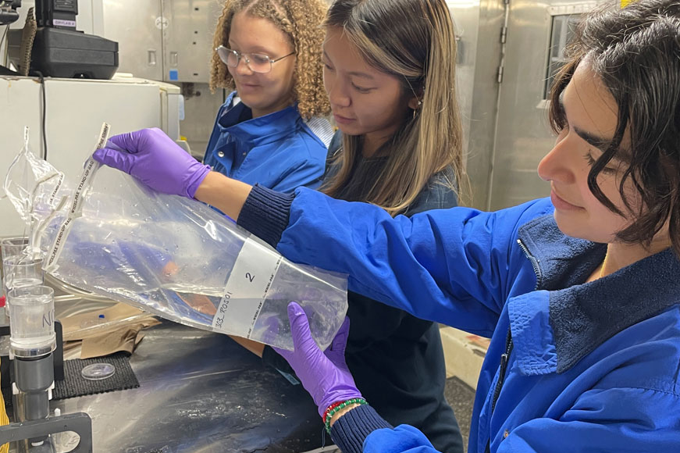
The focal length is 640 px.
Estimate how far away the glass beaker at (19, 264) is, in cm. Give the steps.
Endpoints: (23, 237), (23, 287)
Physical size ≈ 7.2 cm
Apparent size = 287 - 237 = 50 px
Distance from the camera = focal length · physical size / apparent size = 640 · 7.2 / 50 = 92.2 cm
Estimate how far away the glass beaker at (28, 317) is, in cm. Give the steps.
Endpoints: (29, 286), (33, 357)
Physical size ≈ 9.5 cm
Apparent size = √((33 - 29)² + (357 - 286)²) = 71 px
Distance from the camera = focal length · physical size / apparent size = 640 · 9.5 / 71 = 85.6 cm
